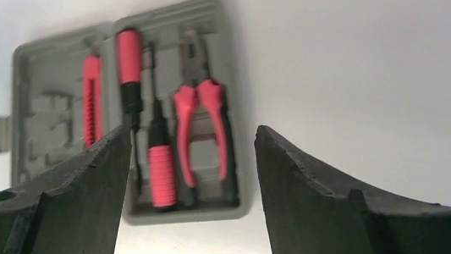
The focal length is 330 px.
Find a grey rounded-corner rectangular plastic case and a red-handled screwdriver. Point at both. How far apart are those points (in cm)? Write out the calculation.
Grey rounded-corner rectangular plastic case: at (42, 134), depth ~ 36.0 cm
Red-handled screwdriver: at (161, 155), depth ~ 29.9 cm
Offset in the image plane ~ 13.7 cm
Depth offset = 36.0 - 29.9 = 6.1 cm
Total distance = sqrt(offset in the image plane**2 + depth offset**2) = sqrt(13.7**2 + 6.1**2) = 15.0 cm
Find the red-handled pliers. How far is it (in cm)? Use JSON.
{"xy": [198, 85], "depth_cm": 30.2}
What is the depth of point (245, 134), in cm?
30.3
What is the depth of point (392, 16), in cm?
28.4
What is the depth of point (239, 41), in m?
0.321
